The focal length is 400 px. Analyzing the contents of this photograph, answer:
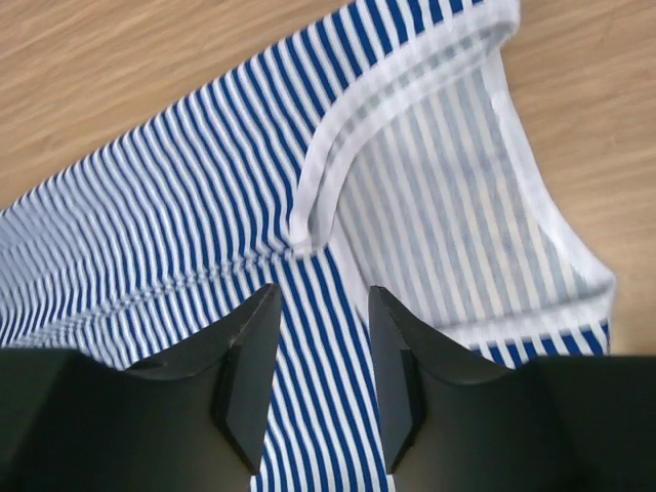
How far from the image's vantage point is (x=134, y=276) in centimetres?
29.0

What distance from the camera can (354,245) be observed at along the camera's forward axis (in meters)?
0.240

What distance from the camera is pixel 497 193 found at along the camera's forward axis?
0.212 m

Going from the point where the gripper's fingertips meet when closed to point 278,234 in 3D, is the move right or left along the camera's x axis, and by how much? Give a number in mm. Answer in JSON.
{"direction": "left", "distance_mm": 29}

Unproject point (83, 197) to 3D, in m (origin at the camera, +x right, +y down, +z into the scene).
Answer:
(-0.184, -0.036, 0.298)

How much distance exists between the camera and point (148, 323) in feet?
0.953

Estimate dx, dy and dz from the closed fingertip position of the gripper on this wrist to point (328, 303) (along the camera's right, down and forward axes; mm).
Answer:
(2, 18, 98)

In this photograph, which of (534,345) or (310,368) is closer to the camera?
(534,345)

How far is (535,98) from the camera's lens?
0.203 m

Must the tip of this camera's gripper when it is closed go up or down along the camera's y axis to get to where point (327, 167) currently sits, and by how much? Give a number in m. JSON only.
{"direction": "up", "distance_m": 0.064}

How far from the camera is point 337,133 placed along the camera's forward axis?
23.6 cm

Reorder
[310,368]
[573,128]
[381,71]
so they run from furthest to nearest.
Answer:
[310,368]
[381,71]
[573,128]

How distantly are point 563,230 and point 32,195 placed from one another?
372mm

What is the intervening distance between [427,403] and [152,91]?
28.3 cm

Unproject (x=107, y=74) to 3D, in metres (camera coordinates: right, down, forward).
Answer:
(-0.157, -0.121, 0.281)

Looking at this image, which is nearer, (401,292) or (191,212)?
(401,292)

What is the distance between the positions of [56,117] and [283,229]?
7.95 inches

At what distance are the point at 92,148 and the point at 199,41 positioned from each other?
4.48 inches

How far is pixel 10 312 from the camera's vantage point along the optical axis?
1.098 ft

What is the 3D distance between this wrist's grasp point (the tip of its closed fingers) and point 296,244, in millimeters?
105

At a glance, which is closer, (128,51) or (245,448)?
(245,448)

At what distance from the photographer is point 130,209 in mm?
286

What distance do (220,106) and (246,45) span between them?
0.040 meters

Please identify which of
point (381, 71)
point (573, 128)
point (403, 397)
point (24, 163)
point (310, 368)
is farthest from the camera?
point (24, 163)

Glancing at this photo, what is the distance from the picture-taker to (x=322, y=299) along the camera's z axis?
9.80 inches

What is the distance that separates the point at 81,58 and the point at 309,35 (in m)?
0.175

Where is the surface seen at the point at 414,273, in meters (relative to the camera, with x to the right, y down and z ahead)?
(0.049, 0.016, 0.230)
